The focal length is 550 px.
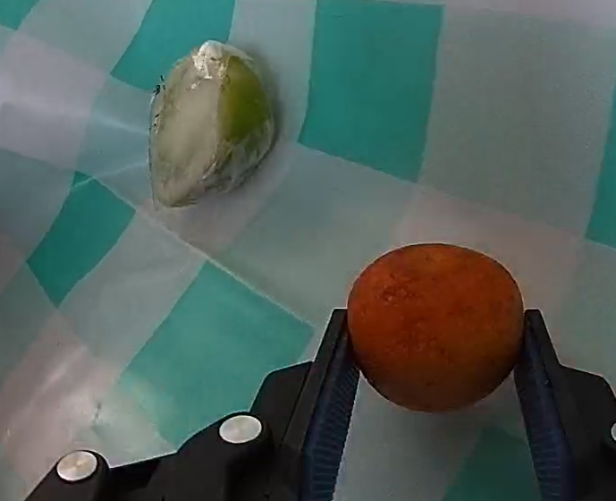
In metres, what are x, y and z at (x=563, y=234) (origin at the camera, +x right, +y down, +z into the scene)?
(0.069, -0.003, 0.138)

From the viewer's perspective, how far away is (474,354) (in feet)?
0.329

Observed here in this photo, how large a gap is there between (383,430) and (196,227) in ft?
0.370

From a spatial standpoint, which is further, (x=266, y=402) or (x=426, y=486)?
(x=426, y=486)

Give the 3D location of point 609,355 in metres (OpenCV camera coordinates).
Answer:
(0.072, 0.027, 0.118)

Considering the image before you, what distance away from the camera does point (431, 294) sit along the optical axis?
0.103 meters

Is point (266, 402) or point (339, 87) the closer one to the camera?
point (266, 402)

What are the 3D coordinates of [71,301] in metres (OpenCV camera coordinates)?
(-0.102, 0.023, 0.221)

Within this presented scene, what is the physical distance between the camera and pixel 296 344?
162 millimetres

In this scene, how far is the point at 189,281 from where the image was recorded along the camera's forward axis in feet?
0.648

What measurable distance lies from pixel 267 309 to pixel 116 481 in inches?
3.86

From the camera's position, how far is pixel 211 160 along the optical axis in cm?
18.9

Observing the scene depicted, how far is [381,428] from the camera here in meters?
0.136

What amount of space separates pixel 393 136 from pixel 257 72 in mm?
59

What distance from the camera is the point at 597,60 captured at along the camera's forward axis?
0.119m

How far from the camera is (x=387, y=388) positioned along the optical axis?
0.360ft

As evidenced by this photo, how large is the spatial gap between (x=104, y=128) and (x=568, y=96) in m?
0.205

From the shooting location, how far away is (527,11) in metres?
0.130

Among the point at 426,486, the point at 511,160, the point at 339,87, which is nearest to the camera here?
the point at 426,486

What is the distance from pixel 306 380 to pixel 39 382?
0.511 feet

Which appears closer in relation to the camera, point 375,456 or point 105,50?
point 375,456

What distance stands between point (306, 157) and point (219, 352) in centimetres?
7.8

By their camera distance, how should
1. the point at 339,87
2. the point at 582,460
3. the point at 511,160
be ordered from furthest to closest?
the point at 339,87, the point at 511,160, the point at 582,460
